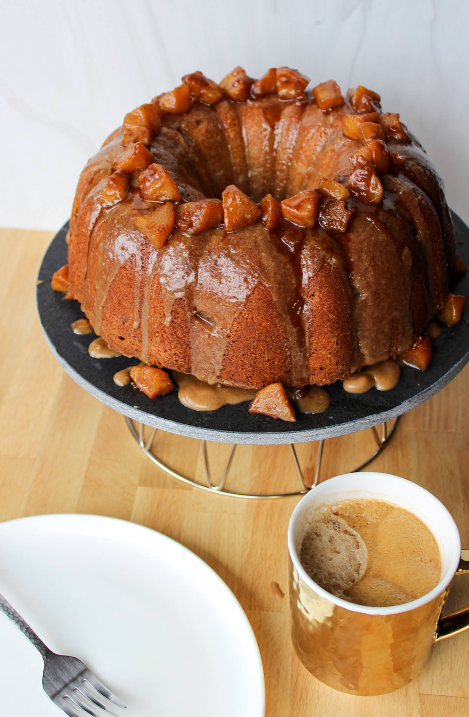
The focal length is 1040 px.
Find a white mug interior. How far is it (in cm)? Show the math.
Location: (388, 495)
Edges: (295, 508), (460, 545)
Size in the image = √((460 - 295)² + (545 - 508)²) = 169 px
True size ≈ 8.9 cm
Distance = focal length × true size / size in the image = 1040 × 8.9 / 169 = 54.8 cm
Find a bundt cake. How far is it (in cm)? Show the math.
Location: (260, 231)
Edges: (70, 231), (452, 234)
Size in the image = √((452 - 70)² + (234 - 231)²) = 382 px
True size ≈ 22.9 cm
Distance = focal length × true size / size in the image = 1040 × 22.9 / 382 = 62.3 cm
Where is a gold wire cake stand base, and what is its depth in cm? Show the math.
Location: (220, 487)
Edges: (147, 457), (388, 444)
Size in the image = √((388 - 147)² + (457 - 444)²) = 241 px
True size ≈ 16.5 cm
Distance = focal length × true size / size in the image = 1040 × 16.5 / 241 = 71.2 cm
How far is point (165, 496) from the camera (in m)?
0.682
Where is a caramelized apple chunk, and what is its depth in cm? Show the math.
Location: (365, 182)
Edges: (356, 157), (373, 203)
Size in the image = √((373 - 356)² + (203 - 157)²) = 49 px
True size ≈ 2.9 cm
Distance = focal length × true size / size in the image = 1040 × 2.9 / 49 = 61.6 cm
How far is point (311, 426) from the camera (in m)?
0.604
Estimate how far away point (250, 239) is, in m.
0.594
